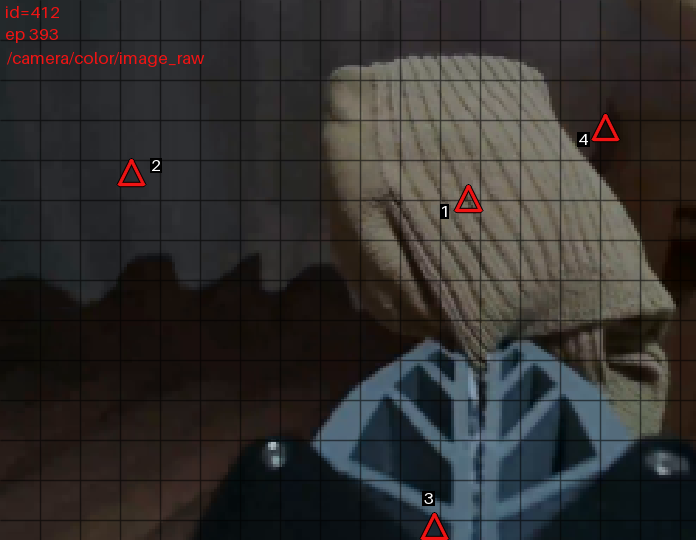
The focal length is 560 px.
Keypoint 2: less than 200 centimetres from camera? Yes.
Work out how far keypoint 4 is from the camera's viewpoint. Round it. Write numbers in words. Ninety-one centimetres.
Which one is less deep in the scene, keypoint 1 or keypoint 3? Keypoint 3.
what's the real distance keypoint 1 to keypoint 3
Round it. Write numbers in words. Eight centimetres.
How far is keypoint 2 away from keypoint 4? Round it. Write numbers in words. Eighty-three centimetres.
